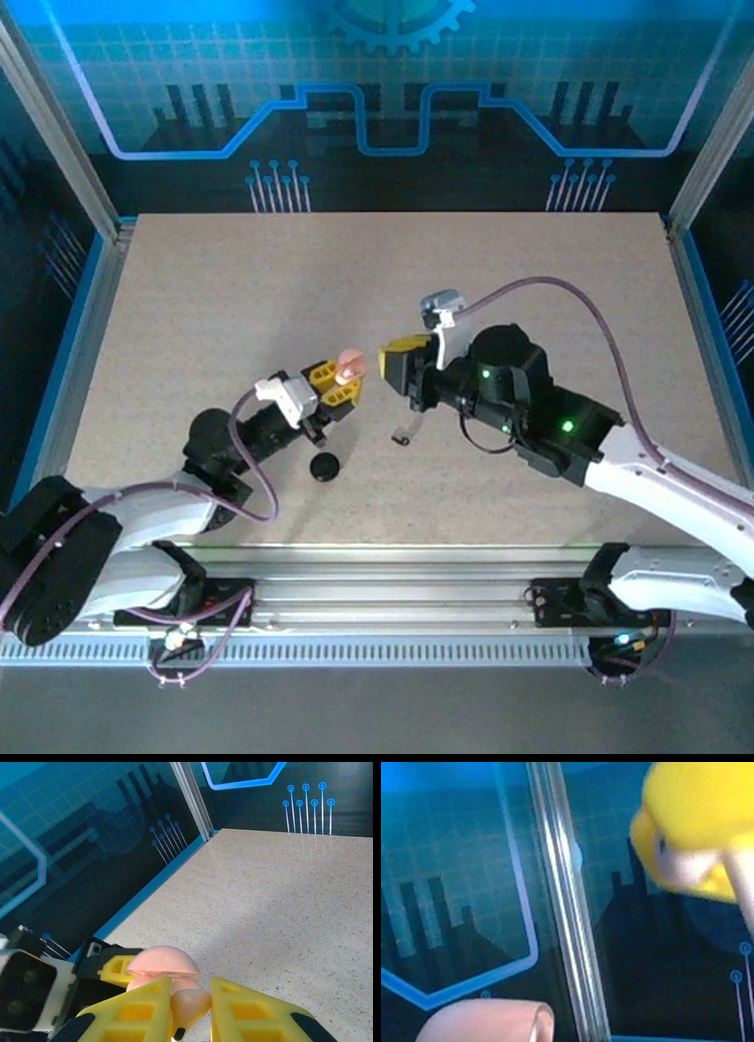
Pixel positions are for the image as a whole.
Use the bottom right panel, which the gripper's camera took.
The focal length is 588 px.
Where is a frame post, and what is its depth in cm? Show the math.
Pixel: (554, 834)
Edge pixels: (537, 829), (572, 822)
Span in the image = √((572 − 537)² + (829 − 822)²) = 36 px
Real span ≈ 5.4 cm
Depth = focal length × real span ÷ span in the image = 588 × 5.4 ÷ 36 = 88.2 cm
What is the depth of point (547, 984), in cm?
89.8
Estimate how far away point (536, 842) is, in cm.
88.6
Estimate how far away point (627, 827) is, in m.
0.84
